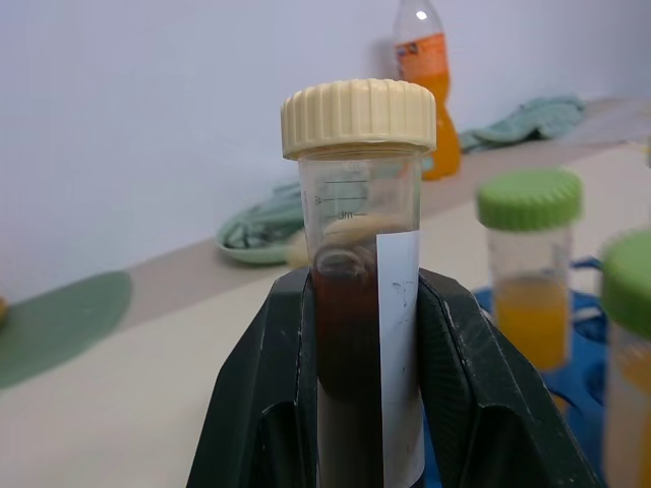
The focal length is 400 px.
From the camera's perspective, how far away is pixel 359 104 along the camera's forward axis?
7.2 centimetres

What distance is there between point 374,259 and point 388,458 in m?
0.042

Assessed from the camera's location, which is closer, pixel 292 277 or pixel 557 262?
pixel 292 277

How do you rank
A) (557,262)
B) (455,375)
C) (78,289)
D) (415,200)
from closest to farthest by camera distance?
(455,375)
(415,200)
(557,262)
(78,289)

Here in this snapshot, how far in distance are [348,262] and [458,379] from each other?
0.095 feet

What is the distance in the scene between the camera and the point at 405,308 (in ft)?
0.260

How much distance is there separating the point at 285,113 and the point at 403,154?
0.025m

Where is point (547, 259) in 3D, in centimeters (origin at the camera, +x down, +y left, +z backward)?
(0.5, -8.0, -14.5)

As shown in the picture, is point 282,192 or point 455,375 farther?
point 282,192

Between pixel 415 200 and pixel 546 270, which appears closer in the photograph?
pixel 415 200

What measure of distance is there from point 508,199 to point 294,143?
8.8 centimetres

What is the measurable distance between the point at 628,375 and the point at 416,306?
2.45 inches

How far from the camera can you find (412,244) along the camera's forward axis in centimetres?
8.1

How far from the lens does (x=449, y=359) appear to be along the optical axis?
65 millimetres

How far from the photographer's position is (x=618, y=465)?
0.112 meters

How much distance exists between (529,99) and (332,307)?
751mm

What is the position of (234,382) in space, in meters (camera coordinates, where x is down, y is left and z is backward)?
(0.021, 0.014, -0.062)

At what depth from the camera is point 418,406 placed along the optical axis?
85mm

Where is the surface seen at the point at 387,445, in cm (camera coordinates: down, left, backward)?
(4.1, -1.2, -8.2)

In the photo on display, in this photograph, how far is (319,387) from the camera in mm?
84

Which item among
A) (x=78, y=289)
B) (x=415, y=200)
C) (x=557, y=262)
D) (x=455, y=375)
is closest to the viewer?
(x=455, y=375)

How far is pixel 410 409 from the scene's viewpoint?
83mm

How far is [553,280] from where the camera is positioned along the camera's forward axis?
0.488 feet
